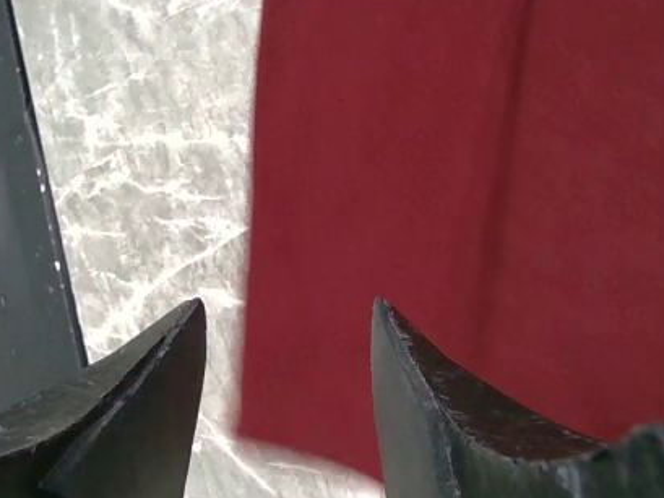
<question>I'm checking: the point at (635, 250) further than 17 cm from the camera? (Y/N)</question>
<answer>Y</answer>
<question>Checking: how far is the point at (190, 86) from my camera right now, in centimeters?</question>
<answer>approximately 33.5 cm</answer>
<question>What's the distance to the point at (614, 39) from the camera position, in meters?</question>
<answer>approximately 0.223 m</answer>
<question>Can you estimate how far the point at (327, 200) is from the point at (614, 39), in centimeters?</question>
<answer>approximately 12.9 cm</answer>
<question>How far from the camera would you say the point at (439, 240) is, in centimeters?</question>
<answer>approximately 25.7 cm</answer>
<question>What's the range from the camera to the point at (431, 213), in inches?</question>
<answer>approximately 10.2 in</answer>
